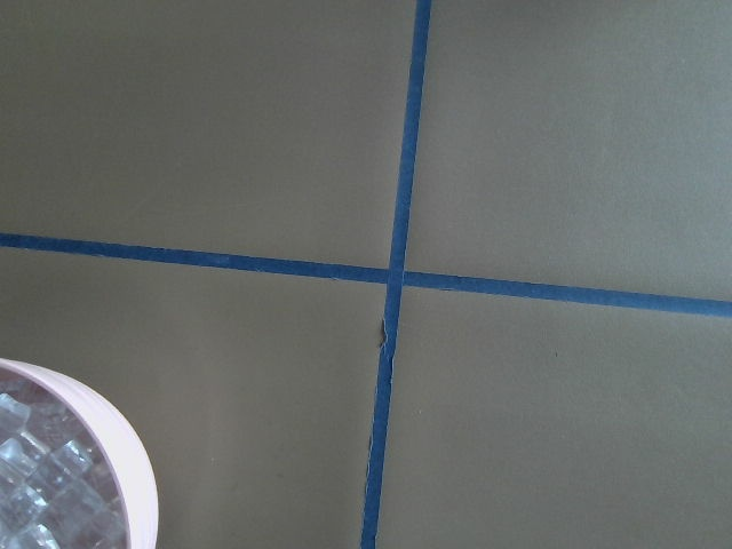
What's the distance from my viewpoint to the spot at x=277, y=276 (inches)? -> It's roughly 14.3in from the lens.
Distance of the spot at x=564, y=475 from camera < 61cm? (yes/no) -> yes
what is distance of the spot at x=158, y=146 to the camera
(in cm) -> 37.8cm.
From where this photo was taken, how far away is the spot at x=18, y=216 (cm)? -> The depth is 38.3cm.
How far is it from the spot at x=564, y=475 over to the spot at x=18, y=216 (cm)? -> Best guess: 41.8cm.
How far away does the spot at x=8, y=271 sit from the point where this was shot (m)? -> It's about 0.380m away.
